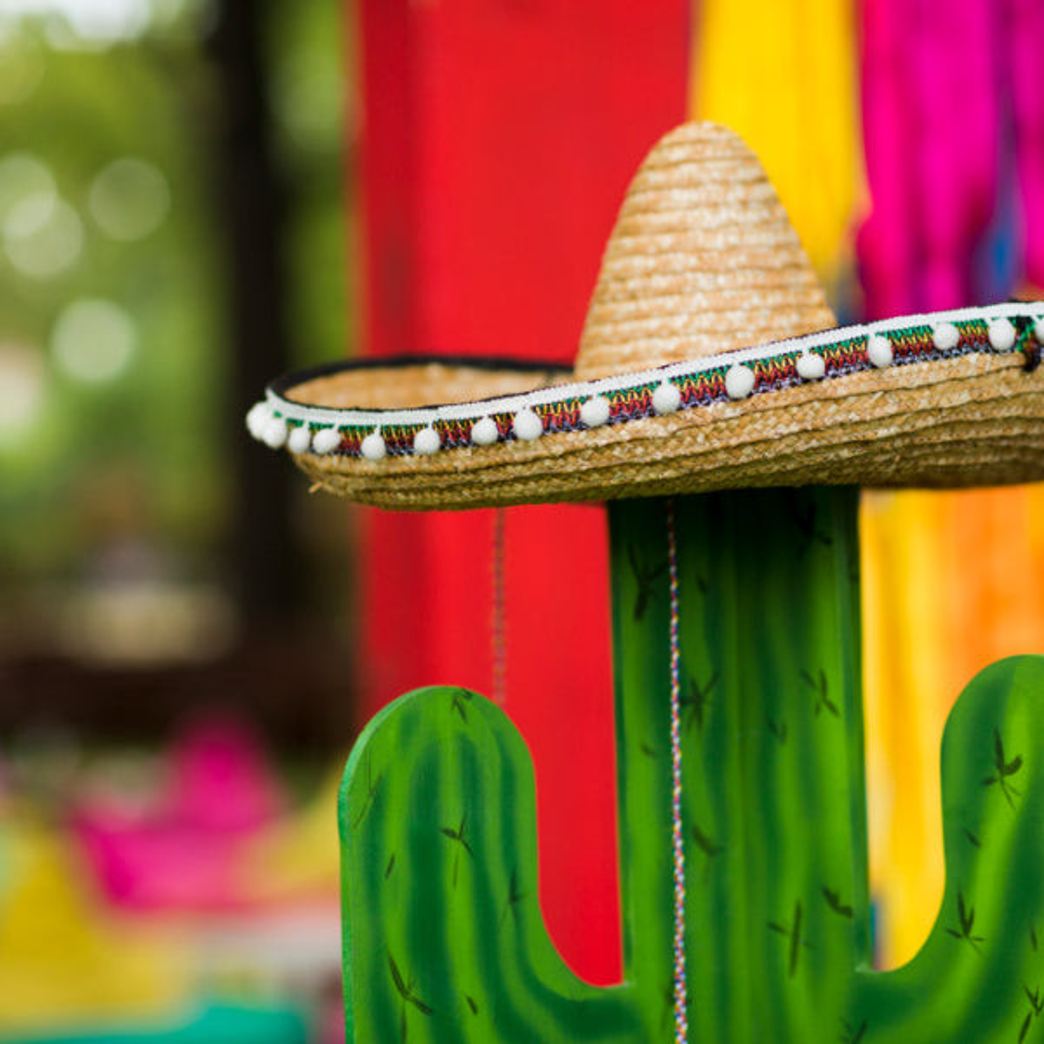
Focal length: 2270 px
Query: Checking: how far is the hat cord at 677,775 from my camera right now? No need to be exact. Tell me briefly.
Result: Looks like 1.3 m.
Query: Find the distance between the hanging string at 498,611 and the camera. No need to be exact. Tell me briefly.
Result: 1.3 m.
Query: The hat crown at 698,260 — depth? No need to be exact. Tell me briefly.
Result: Roughly 1.2 m.
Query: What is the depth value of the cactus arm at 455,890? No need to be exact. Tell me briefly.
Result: Roughly 1.2 m from the viewpoint.
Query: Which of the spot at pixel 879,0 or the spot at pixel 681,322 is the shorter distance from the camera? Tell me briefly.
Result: The spot at pixel 681,322 is in front.
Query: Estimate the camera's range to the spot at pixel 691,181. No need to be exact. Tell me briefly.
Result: Somewhere near 1.2 m.
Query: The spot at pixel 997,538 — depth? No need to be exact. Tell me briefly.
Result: Around 1.8 m.
